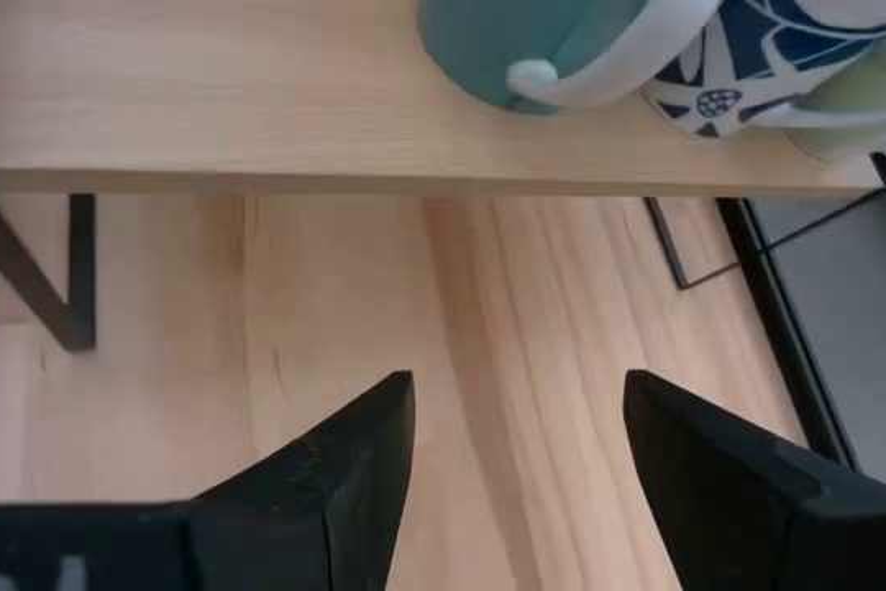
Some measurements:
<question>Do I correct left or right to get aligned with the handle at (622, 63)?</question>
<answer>In the photo, the handle at (622, 63) is found to the right of the gripper.</answer>
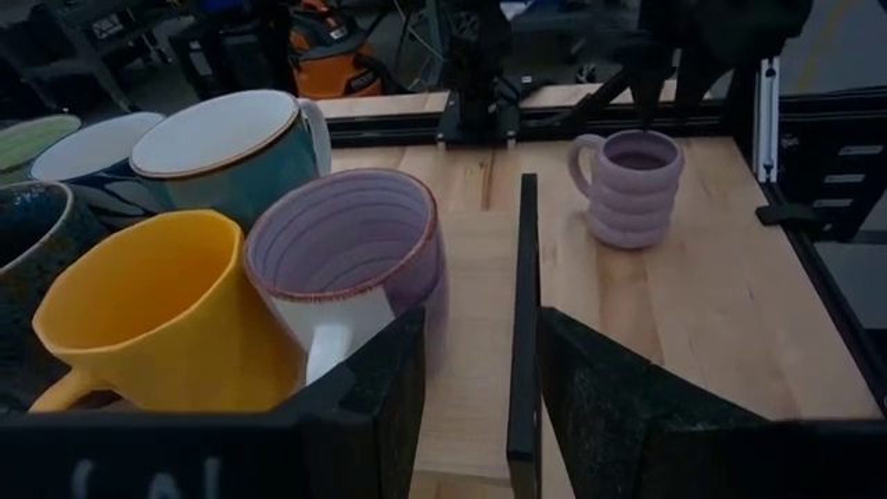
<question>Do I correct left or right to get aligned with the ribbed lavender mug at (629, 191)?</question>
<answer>In the photo, the ribbed lavender mug at (629, 191) is found to the right of the gripper.</answer>
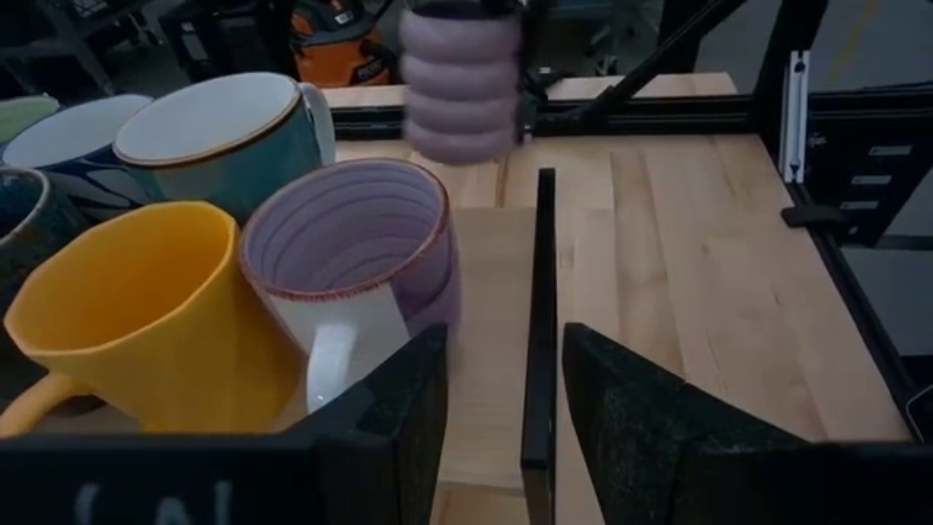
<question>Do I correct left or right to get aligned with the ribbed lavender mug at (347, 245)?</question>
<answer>In the photo, the ribbed lavender mug at (347, 245) is found to the left of the gripper.</answer>
